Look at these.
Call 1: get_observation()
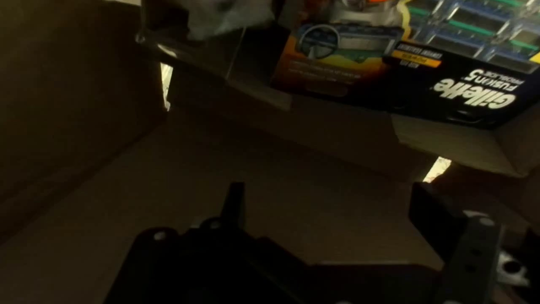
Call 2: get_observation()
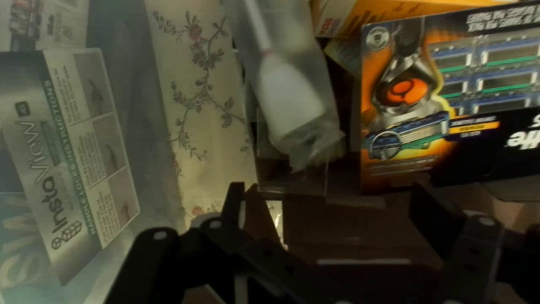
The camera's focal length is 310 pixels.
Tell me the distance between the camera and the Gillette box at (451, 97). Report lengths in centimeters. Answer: 21.7
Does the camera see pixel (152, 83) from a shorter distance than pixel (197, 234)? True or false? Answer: False
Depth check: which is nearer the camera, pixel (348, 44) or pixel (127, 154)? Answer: pixel (348, 44)
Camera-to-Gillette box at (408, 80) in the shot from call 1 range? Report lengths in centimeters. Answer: 21.7
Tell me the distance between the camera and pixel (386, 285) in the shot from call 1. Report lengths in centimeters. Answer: 8.7
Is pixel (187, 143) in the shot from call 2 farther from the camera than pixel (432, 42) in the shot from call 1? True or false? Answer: True
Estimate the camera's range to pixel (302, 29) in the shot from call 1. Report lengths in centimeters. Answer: 18.2
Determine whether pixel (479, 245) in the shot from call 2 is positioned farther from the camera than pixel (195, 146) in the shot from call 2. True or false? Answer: False
